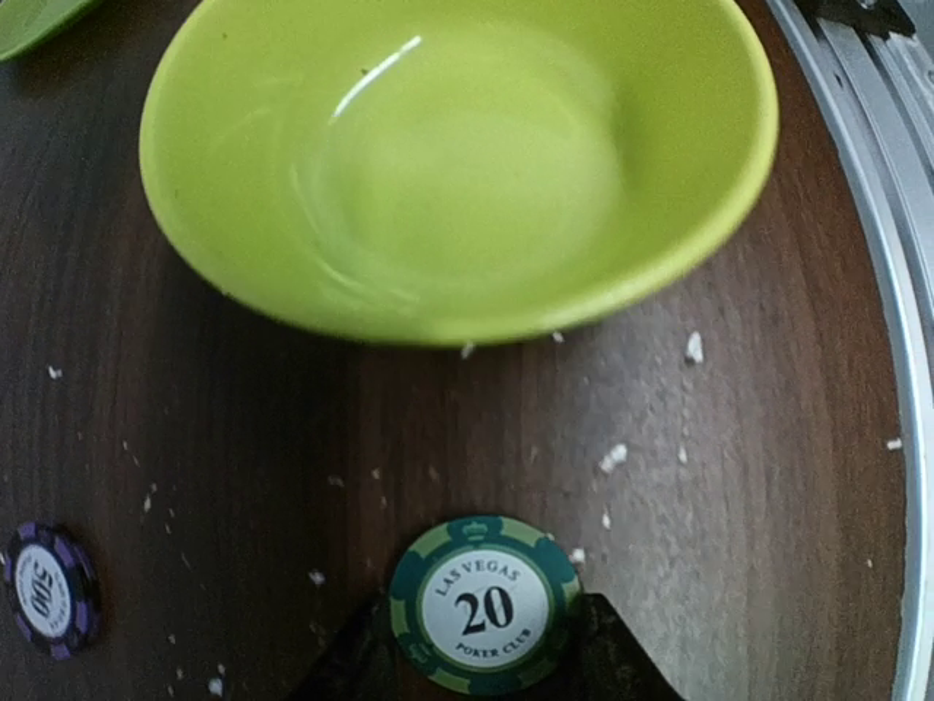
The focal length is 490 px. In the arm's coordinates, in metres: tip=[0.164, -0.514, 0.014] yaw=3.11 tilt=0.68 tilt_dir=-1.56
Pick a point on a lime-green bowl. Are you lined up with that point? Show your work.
Lime-green bowl: pixel (406, 171)
Where the gripper would land if lowered vertically: (484, 619)
Gap right in the image ~ -0.018 m
Gap up in the image ~ 0.098 m
Image right, in the arm's axes = (cos(yaw), sin(yaw)) = (cos(3.11), sin(3.11)) = (-1.000, 0.032)
Image up, in the arm's axes = (-sin(yaw), cos(yaw)) = (-0.032, -1.000)
Move = gap right * image right + gap up * image up = -0.018 * (-1.000, 0.032) + 0.098 * (-0.032, -1.000) = (0.015, -0.099) m
Goal = tip + move = (0.164, -0.514) + (0.015, -0.099) = (0.179, -0.613) m
Length of the move = sqrt(0.015**2 + (-0.099)**2) = 0.100 m
Lined up (within 0.02 m)? 0.100 >= 0.02, so no
